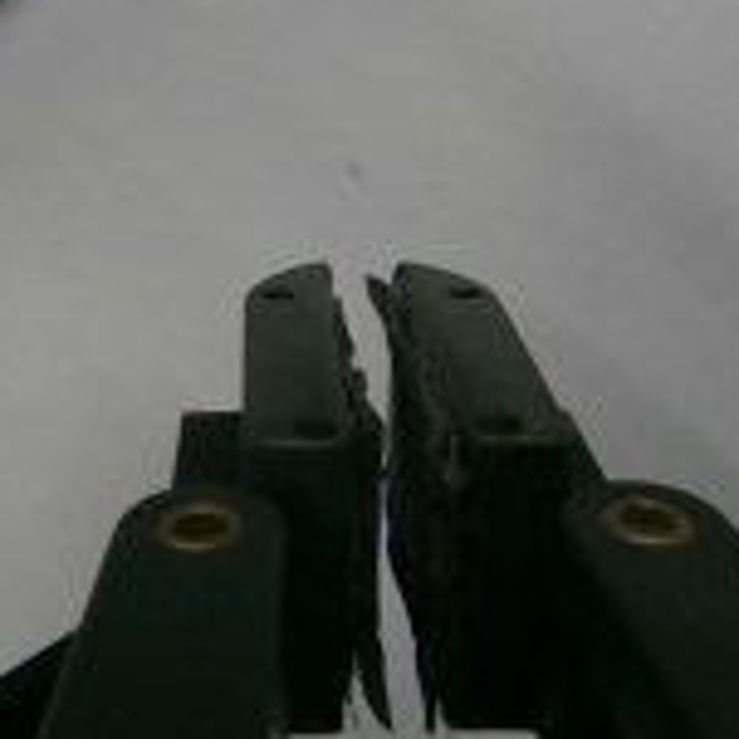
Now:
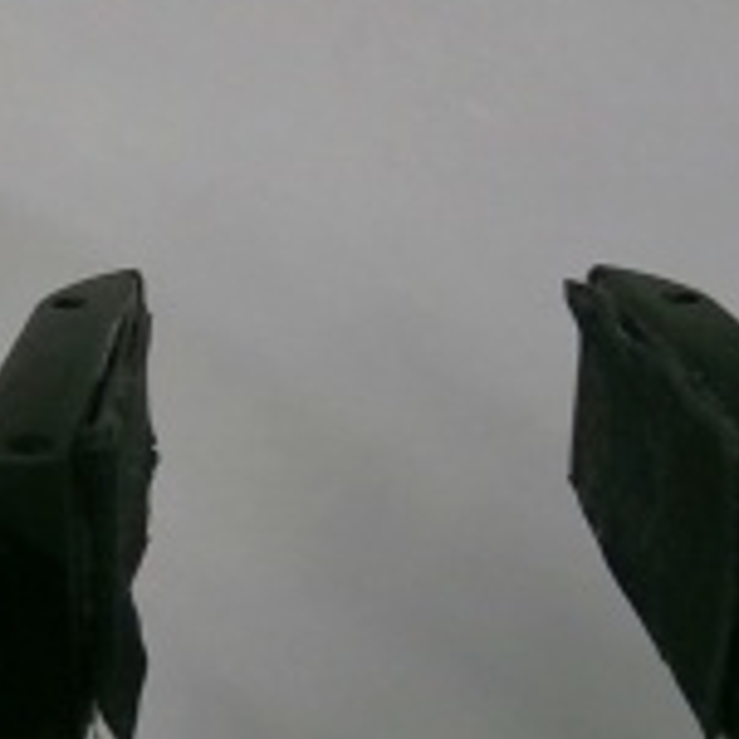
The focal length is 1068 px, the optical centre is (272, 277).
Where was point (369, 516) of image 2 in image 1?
out of view
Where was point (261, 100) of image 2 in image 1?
out of view
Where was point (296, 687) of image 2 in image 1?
out of view
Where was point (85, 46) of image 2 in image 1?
out of view
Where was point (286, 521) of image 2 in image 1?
out of view
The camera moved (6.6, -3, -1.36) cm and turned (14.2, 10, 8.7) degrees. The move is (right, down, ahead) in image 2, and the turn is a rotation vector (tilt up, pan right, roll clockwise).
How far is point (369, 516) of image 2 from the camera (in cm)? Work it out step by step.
Same point in image 1: out of view, so can't triangulate
Depth by eye ~ 18.2 cm
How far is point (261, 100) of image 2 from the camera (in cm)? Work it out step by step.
Same point in image 1: out of view, so can't triangulate
Depth by eye ~ 23.1 cm
